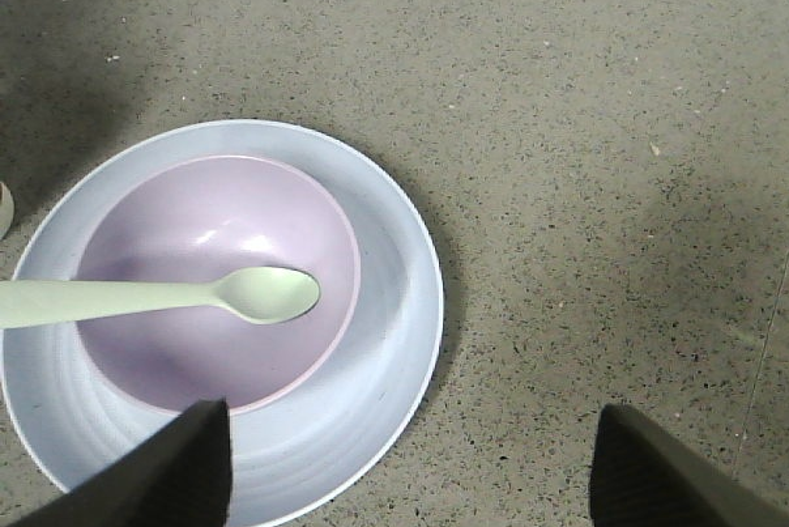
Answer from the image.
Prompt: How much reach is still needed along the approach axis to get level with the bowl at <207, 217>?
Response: 23.6 cm

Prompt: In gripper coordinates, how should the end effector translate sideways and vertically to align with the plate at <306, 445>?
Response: left by 5.4 cm, down by 11.7 cm

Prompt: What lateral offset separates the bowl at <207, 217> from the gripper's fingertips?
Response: left by 11.0 cm

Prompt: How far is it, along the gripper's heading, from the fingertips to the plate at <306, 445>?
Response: 17.0 cm

